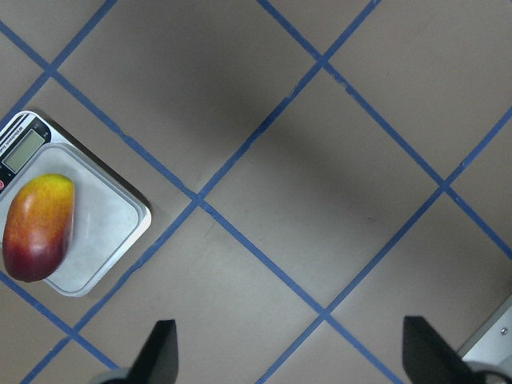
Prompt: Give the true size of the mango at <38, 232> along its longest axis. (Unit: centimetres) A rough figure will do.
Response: 12 centimetres

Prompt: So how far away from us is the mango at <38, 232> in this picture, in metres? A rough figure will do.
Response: 0.38 metres

